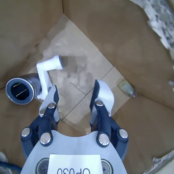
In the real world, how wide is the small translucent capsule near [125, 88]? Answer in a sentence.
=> The true width of the small translucent capsule near [125, 88] is 0.028 meters.
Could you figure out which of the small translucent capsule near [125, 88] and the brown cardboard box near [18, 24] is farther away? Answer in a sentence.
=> Of the small translucent capsule near [125, 88] and the brown cardboard box near [18, 24], the one with the larger depth is the small translucent capsule.
